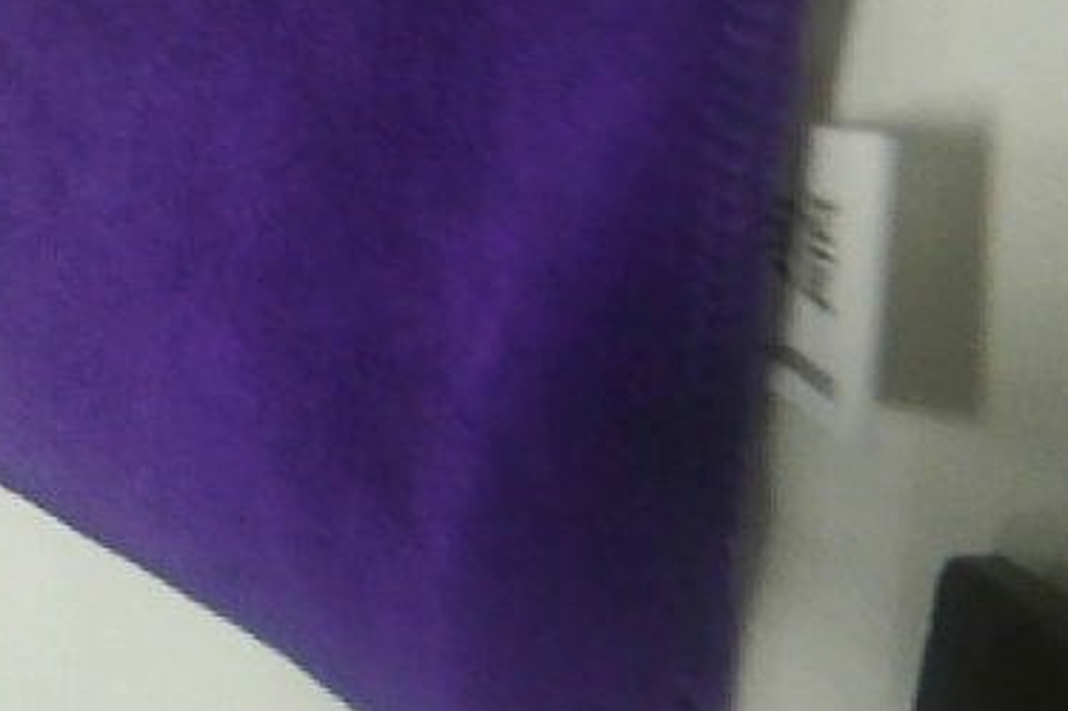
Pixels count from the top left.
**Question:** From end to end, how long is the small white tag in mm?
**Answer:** 24

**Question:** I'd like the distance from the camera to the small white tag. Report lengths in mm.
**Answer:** 111

